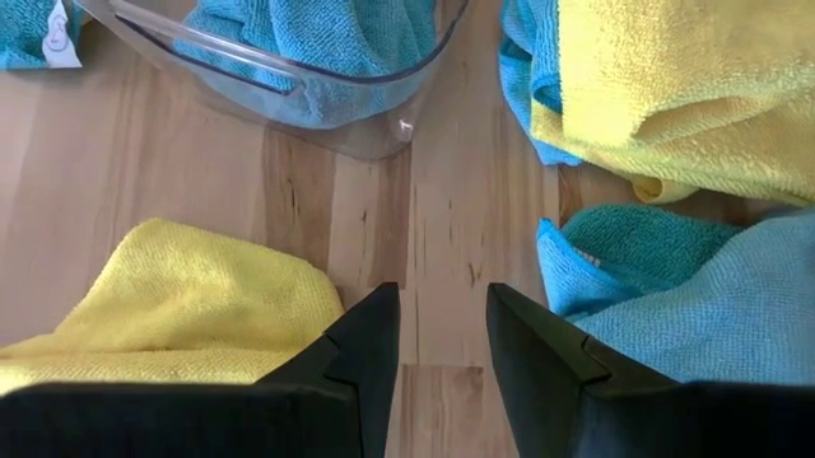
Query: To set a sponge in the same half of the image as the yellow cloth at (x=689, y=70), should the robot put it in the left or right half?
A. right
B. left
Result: A.
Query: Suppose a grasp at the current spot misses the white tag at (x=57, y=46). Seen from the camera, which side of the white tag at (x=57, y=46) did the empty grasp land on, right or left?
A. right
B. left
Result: A.
